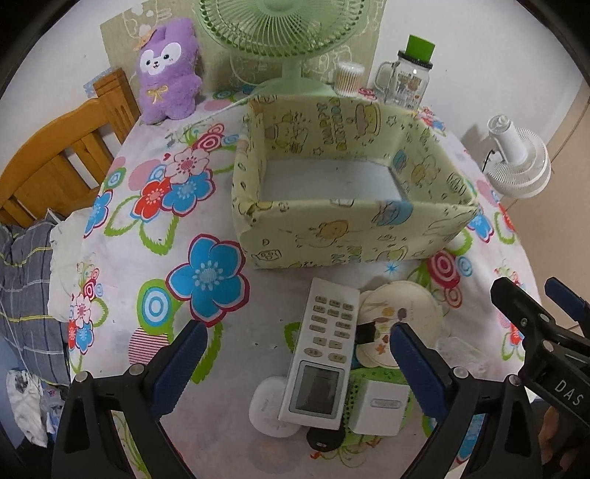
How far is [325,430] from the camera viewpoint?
14.2 centimetres

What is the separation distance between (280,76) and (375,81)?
0.684 ft

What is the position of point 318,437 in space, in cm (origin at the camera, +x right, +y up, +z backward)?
(1.7, -14.6, -14.1)

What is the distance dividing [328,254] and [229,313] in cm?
10.3

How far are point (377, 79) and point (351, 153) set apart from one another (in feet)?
0.89

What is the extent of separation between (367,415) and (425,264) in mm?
171

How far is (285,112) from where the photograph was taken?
20.6cm

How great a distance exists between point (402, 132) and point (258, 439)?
363 mm

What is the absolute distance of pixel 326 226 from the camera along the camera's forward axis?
144mm

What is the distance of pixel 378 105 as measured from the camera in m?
0.20

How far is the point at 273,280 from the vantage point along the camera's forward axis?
0.21 m

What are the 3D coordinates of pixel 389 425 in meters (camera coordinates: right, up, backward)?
(0.071, -0.131, -0.130)

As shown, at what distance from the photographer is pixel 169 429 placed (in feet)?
0.47

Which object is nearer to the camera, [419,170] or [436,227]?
[436,227]

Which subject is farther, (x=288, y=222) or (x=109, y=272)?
(x=109, y=272)

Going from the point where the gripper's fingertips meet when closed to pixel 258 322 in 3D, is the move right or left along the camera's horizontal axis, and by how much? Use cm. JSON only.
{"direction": "left", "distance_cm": 3.5}

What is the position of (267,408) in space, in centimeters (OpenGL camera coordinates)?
(-2.3, -11.7, -14.7)

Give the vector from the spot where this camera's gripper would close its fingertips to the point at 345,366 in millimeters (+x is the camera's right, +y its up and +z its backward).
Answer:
(36, -47, -23)

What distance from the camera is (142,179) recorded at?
0.864ft

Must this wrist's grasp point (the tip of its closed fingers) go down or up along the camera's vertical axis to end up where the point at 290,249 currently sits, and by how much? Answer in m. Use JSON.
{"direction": "up", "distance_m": 0.041}

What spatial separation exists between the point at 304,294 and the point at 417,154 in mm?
199

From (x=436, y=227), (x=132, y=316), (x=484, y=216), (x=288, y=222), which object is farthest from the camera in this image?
(x=484, y=216)

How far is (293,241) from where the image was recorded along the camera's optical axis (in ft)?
0.54

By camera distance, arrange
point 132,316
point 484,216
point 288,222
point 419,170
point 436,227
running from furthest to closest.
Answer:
point 484,216, point 419,170, point 132,316, point 436,227, point 288,222

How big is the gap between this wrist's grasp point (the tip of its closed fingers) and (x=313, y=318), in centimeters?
4.6

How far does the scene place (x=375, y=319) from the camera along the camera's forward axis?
0.18 metres

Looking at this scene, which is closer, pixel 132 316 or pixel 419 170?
pixel 132 316
